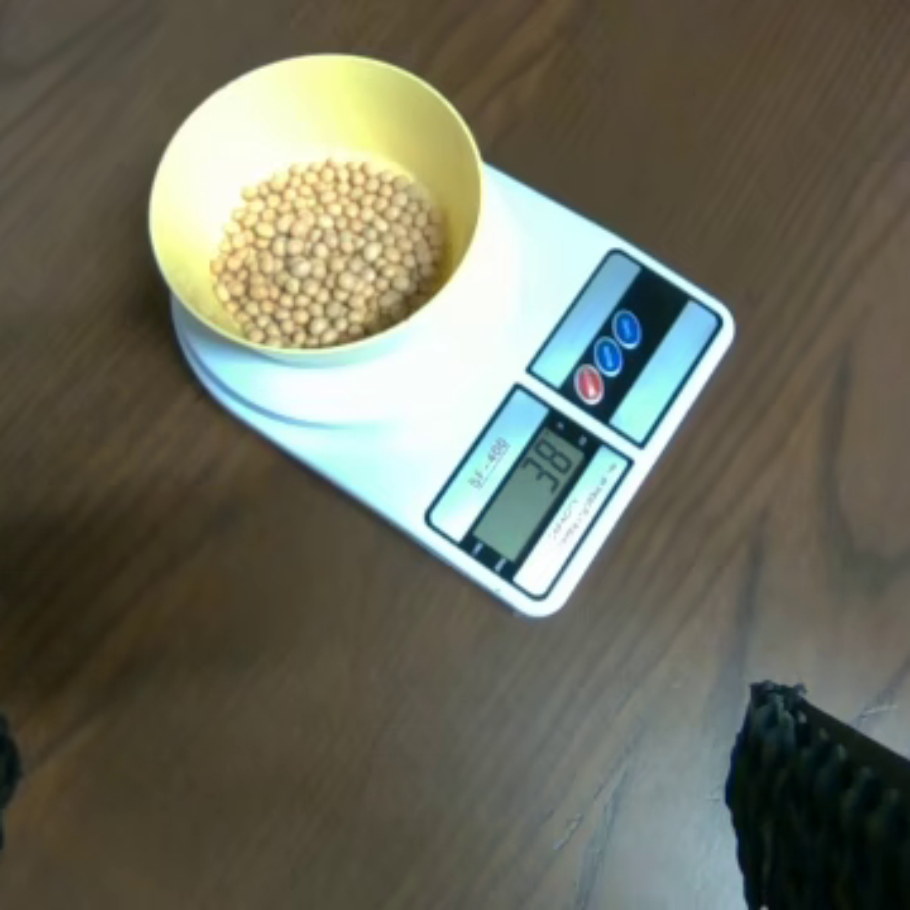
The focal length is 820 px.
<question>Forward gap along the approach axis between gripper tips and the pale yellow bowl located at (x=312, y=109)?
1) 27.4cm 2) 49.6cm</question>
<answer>1)</answer>
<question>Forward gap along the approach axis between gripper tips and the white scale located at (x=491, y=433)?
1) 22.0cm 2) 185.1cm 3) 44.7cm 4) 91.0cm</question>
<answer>1)</answer>
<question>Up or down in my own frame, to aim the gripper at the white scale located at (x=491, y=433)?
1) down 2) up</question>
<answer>1)</answer>
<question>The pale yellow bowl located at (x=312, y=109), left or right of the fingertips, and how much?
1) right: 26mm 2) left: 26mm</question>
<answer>2)</answer>
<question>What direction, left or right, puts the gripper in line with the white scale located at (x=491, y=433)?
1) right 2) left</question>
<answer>1)</answer>
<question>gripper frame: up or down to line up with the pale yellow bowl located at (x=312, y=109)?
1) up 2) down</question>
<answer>1)</answer>
